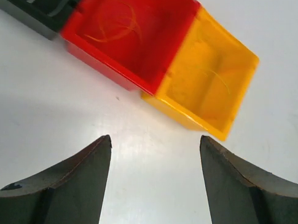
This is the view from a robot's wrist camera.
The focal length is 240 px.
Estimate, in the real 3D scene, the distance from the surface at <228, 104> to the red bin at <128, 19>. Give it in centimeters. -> Approximately 19 cm.
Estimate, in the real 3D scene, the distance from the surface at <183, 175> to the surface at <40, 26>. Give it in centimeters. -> Approximately 29 cm.
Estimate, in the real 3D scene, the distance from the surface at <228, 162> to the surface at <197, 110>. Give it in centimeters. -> Approximately 30 cm.
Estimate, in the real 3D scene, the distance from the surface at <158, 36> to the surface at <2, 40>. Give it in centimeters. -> Approximately 20 cm.
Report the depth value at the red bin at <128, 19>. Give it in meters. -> Its depth is about 0.35 m.
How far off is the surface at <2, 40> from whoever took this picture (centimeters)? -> Depth: 29 cm.
